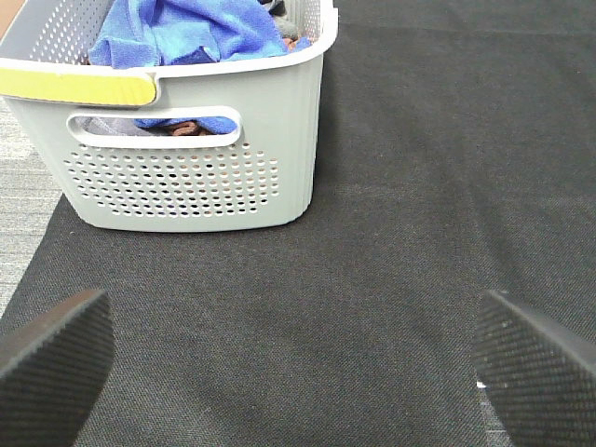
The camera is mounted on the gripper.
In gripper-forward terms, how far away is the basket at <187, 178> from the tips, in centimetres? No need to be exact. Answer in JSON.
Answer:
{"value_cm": 25}
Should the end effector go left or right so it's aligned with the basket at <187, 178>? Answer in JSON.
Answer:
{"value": "left"}
